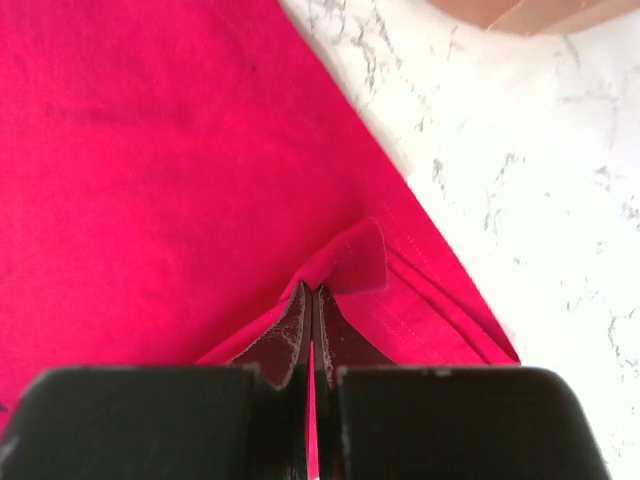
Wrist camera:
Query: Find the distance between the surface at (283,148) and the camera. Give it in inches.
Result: 7.3 in
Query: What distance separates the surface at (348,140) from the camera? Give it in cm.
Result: 17.8 cm
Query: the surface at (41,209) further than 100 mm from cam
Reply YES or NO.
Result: YES
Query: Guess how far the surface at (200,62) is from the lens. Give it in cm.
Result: 17.8 cm
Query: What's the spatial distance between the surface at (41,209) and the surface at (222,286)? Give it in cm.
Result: 10.5 cm
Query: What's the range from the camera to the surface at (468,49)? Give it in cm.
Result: 16.4 cm
